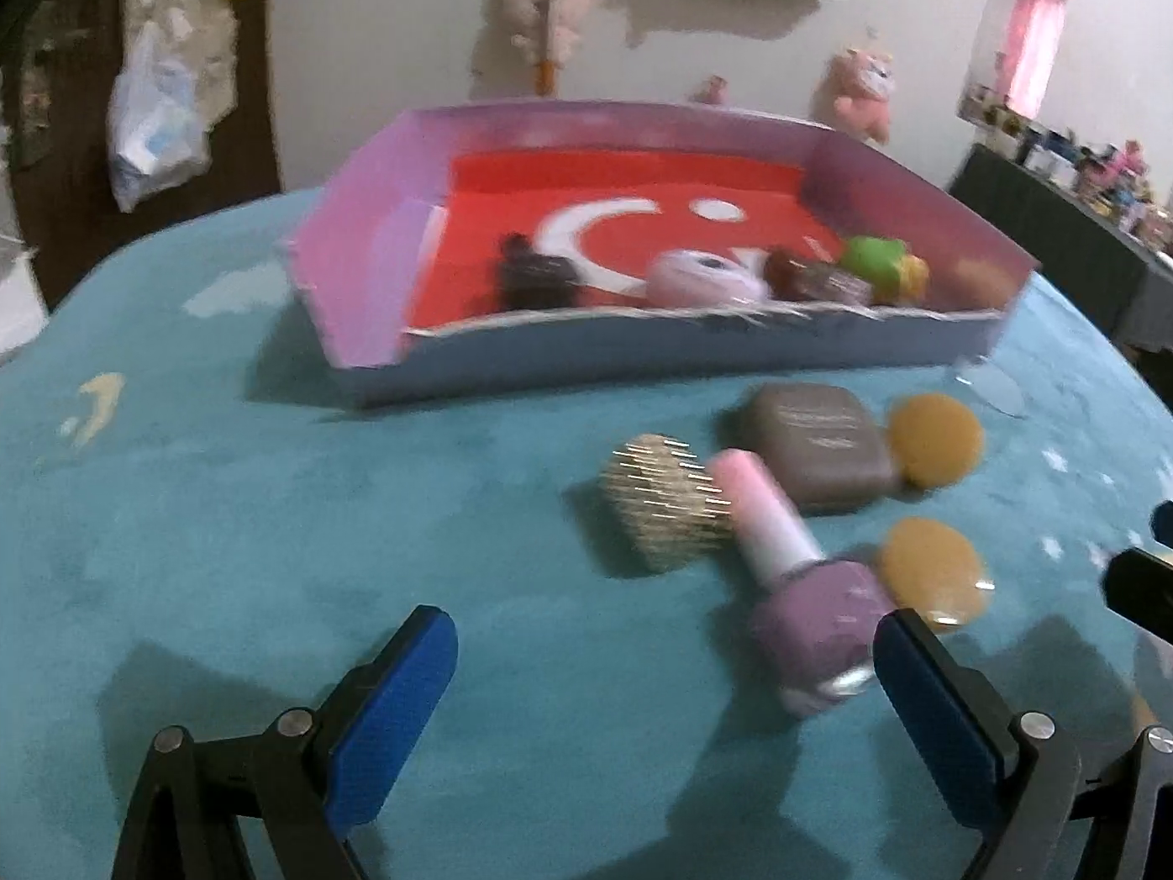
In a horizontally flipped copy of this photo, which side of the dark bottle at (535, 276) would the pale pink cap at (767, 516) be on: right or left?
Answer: left
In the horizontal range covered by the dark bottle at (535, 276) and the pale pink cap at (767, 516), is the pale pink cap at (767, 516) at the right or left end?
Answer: right
